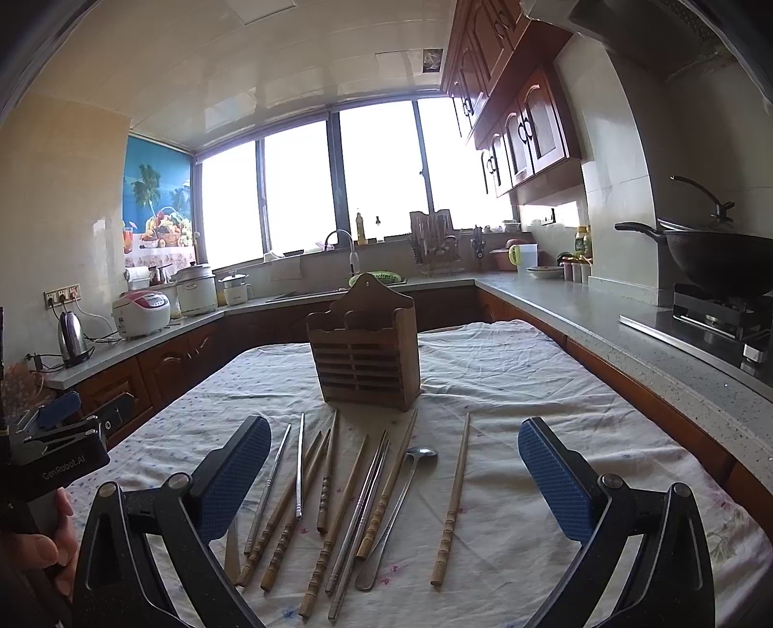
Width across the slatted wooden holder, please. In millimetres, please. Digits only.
155
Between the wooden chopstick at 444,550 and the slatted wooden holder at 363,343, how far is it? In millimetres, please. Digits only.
274
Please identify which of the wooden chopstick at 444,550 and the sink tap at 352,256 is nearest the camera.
wooden chopstick
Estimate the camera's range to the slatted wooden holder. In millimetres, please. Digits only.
392
